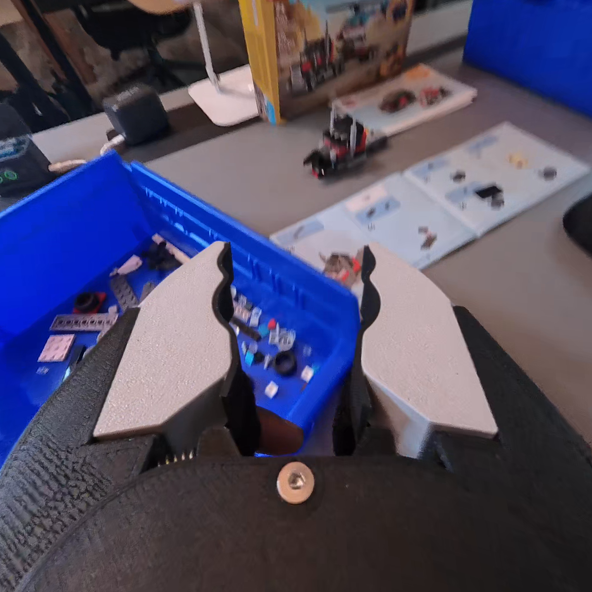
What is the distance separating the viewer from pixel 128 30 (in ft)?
4.835

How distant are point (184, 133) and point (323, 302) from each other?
42.3 centimetres

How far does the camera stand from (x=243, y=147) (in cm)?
45.0

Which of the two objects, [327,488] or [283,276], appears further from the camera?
[283,276]

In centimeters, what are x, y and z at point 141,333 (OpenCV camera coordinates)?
(-4.1, 0.9, 8.4)

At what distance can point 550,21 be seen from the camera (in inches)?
15.10

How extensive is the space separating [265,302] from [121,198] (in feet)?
0.630

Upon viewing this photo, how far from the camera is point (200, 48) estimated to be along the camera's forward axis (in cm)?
231.3

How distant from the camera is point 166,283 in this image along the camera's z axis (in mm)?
101

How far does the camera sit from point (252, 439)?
0.708 feet

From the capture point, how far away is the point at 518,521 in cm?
4.8

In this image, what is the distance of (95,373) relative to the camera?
7.4cm

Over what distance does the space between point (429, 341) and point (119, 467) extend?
0.071 meters

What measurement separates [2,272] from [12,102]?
1855 millimetres

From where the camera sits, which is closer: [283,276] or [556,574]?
[556,574]

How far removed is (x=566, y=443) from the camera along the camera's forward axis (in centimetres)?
6.1

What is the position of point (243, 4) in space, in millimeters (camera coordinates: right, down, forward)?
(-65, -362, 355)

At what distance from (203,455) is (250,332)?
9.28 inches

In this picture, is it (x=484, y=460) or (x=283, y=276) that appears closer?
(x=484, y=460)

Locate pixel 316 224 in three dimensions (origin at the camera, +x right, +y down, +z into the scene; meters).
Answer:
(0.024, -0.086, 0.363)
